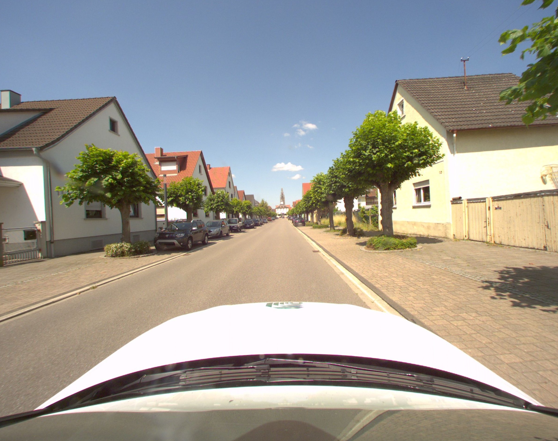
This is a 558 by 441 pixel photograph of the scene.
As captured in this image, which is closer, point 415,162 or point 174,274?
point 174,274

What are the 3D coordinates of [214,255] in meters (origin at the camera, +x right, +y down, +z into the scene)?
(-2.85, 1.53, 10.02)

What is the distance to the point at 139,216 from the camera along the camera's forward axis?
16.9 metres

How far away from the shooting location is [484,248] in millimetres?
7430

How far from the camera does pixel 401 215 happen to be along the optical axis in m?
14.3

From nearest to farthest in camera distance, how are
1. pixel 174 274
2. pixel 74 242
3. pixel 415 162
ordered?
pixel 174 274
pixel 415 162
pixel 74 242

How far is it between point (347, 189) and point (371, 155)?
4.46 meters

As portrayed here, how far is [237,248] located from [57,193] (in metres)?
8.84

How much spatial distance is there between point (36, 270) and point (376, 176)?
12.8 metres

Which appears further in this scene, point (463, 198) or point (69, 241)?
point (69, 241)

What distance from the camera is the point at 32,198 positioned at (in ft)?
33.9

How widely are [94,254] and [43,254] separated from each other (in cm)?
182

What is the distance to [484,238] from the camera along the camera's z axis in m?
8.62

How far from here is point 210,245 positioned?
14981 mm

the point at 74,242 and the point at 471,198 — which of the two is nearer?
the point at 471,198

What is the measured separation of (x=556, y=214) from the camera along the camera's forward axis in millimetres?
6177

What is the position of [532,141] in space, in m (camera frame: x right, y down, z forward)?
(11.27, -3.44, 9.85)

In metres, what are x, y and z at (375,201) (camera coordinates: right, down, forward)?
(31.00, -6.23, 72.39)

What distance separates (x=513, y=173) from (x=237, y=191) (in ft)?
155

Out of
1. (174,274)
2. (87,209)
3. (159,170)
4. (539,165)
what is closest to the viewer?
(174,274)

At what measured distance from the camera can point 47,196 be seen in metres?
10.4

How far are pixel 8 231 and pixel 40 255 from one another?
1.61 m

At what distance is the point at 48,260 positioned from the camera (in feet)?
32.7
